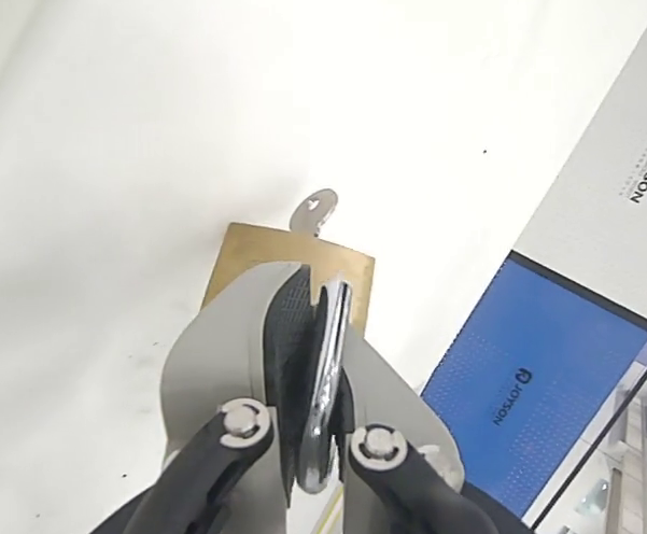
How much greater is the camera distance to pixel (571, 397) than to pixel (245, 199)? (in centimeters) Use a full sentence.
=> Subtracting the depth of pixel (245, 199) from that of pixel (571, 397) gives 270.4 cm.
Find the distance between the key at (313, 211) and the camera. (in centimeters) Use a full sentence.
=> The camera sees the key at (313, 211) at a depth of 18.8 cm.
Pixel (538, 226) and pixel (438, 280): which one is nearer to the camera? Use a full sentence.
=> Comparing pixel (538, 226) with pixel (438, 280), the nearer to the camera is pixel (438, 280).
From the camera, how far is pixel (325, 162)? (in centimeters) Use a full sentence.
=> As far as I can tell, pixel (325, 162) is 18.8 cm from the camera.
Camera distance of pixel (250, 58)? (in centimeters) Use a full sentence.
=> Pixel (250, 58) sits 13.6 cm from the camera.
